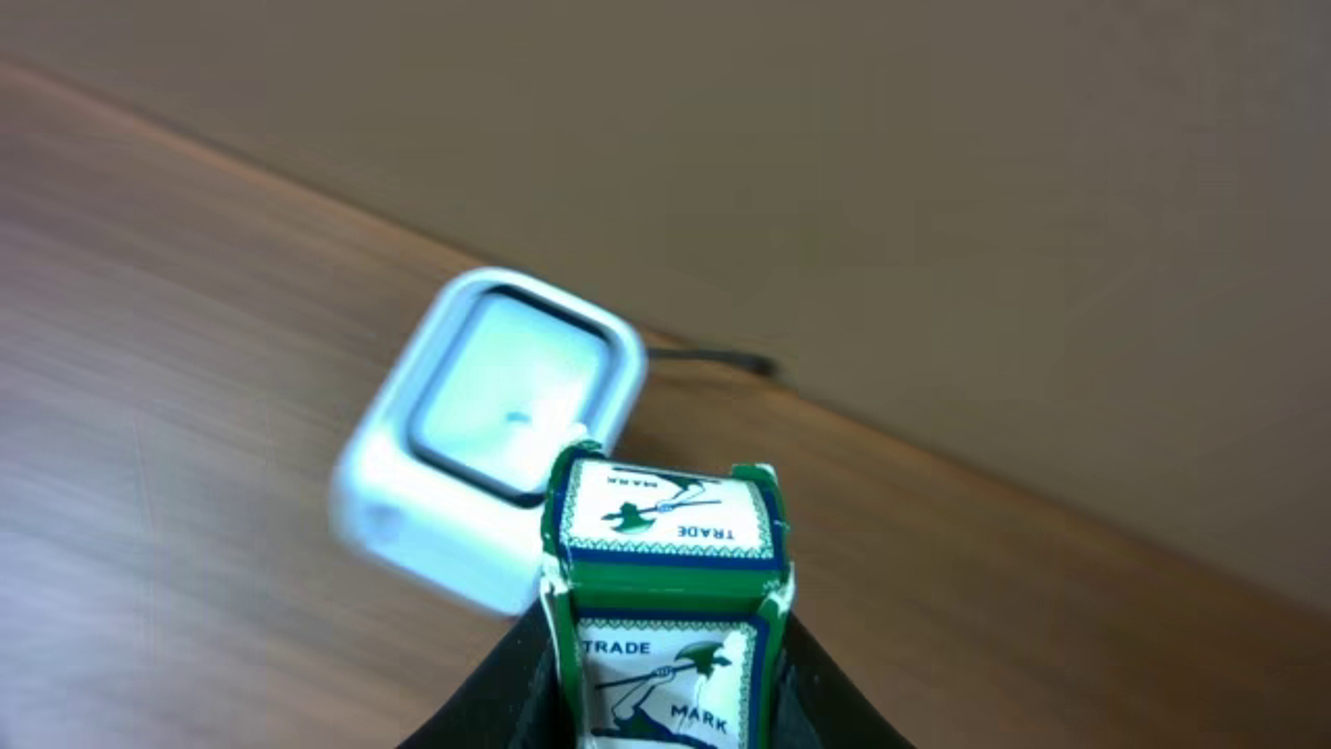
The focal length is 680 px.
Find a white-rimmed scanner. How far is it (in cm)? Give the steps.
Pixel: (520, 371)
Edges: (414, 573), (559, 289)
Span in the image = √((559 - 414)² + (573 - 289)²) = 319 px
True span ≈ 13.9 cm
Depth = focal length × true span / span in the image = 680 × 13.9 / 319 = 29.6 cm
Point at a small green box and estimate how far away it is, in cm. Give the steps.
Pixel: (668, 581)
Edges: (543, 594), (791, 601)
Span in the image = √((791 - 543)² + (601 - 594)²) = 248 px
True span ≈ 2.7 cm
Depth = focal length × true span / span in the image = 680 × 2.7 / 248 = 7.4 cm
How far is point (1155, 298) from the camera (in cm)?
30.1
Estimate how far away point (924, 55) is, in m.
0.259
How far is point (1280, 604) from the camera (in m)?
0.417
